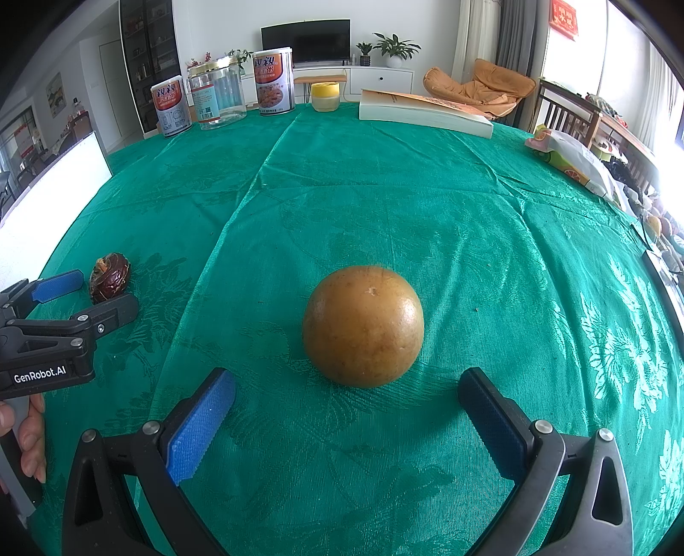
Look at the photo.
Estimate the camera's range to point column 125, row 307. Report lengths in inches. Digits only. 4.7
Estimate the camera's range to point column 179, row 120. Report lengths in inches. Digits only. 14.3
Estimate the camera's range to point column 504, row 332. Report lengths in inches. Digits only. 4.7
